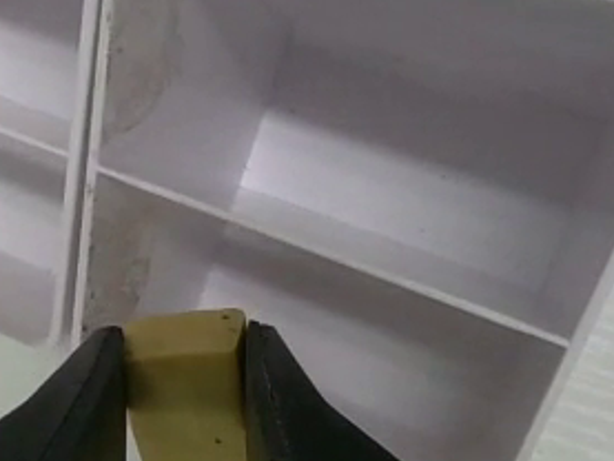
How far back from the lens is pixel [413, 178]?
9.5 inches

How far back from the lens is pixel [437, 315]?
9.4 inches

Estimate depth: pixel [444, 364].
9.4 inches

